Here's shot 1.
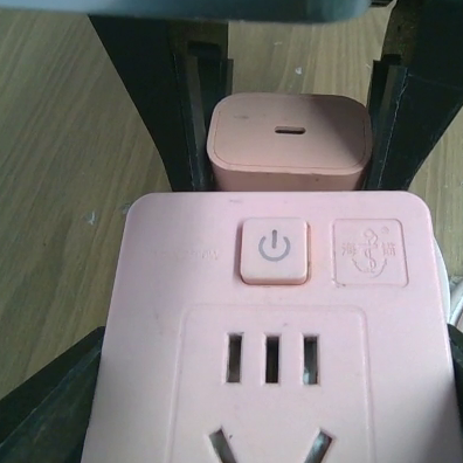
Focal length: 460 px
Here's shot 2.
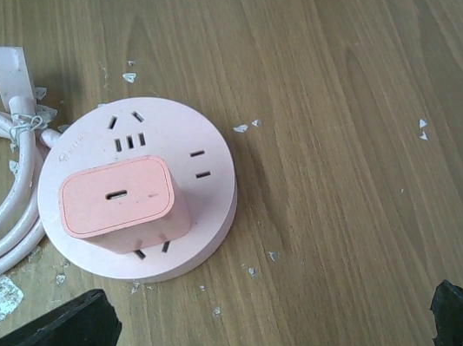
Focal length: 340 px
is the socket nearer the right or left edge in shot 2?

Left

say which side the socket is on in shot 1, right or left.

Right

